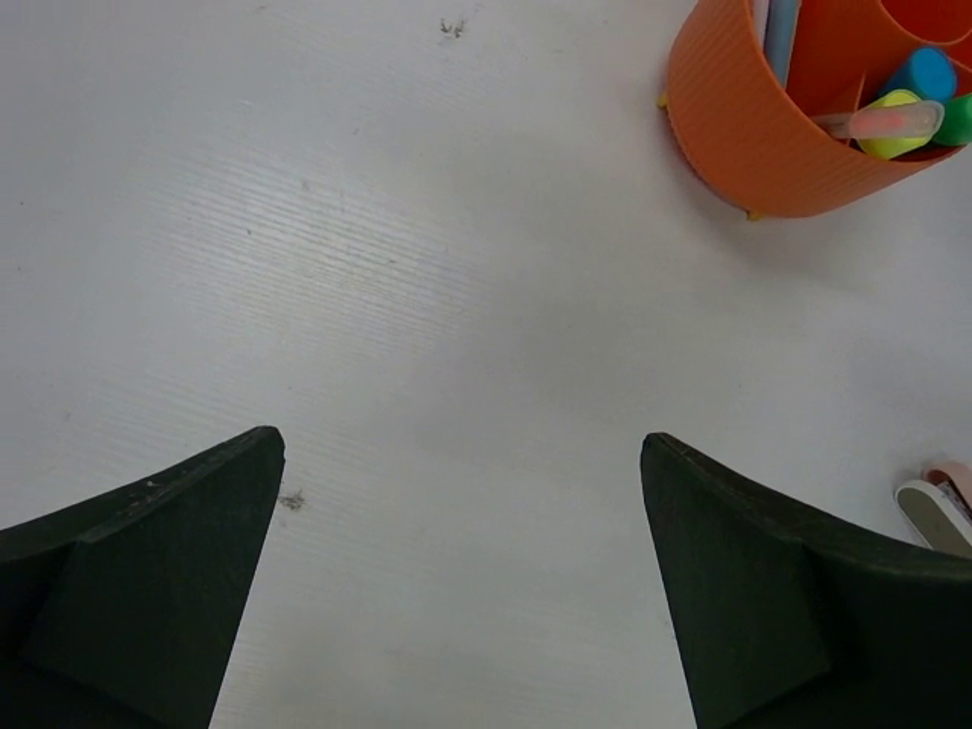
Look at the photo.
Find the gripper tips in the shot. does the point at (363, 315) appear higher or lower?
higher
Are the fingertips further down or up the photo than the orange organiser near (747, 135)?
down
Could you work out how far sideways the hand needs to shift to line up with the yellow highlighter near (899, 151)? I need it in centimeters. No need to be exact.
19 centimetres to the right
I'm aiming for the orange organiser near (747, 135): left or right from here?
right
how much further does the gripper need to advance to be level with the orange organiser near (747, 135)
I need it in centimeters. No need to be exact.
20 centimetres
